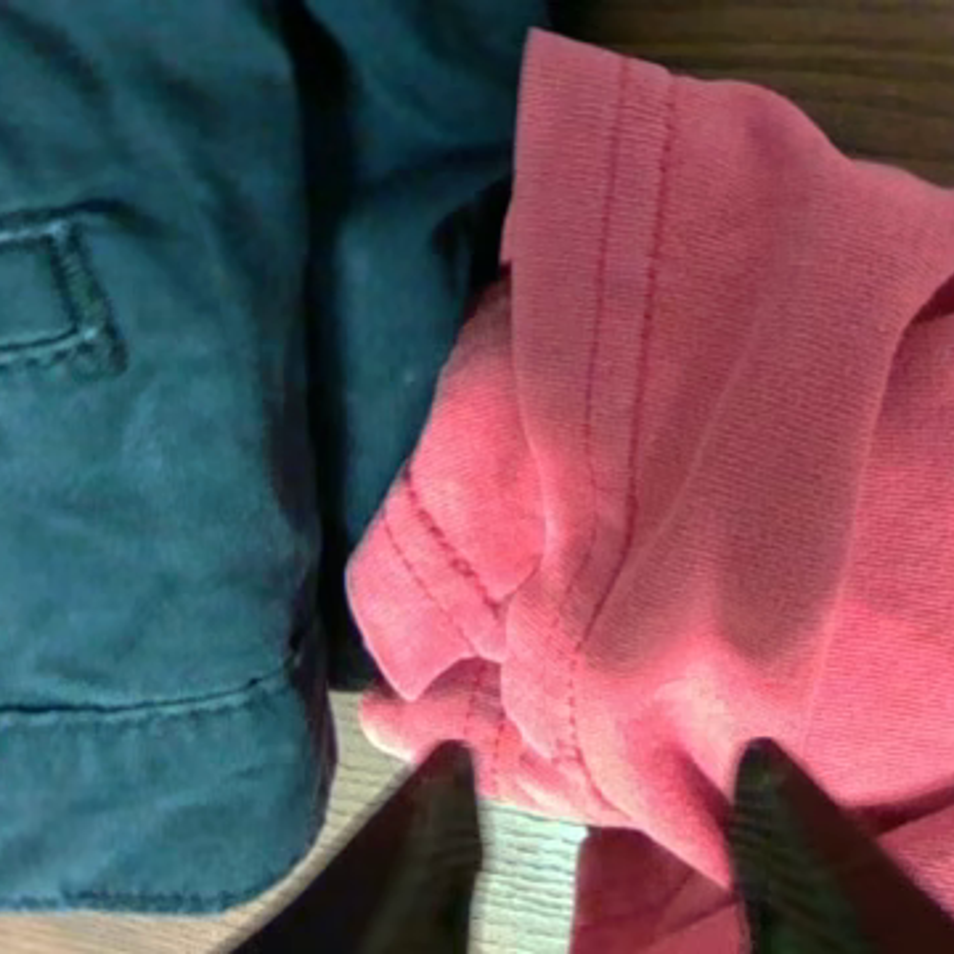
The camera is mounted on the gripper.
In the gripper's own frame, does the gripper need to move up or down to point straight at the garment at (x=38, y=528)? For pointing at the garment at (x=38, y=528), the required vertical shift in the gripper frame is up.
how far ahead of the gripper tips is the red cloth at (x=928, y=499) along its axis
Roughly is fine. 2 centimeters in the pointing direction.
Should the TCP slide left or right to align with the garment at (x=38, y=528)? My answer: left.
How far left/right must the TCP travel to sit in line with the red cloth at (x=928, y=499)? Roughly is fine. 4 centimeters to the right to line up with the red cloth at (x=928, y=499).
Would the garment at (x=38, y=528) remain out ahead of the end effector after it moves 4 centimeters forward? nope
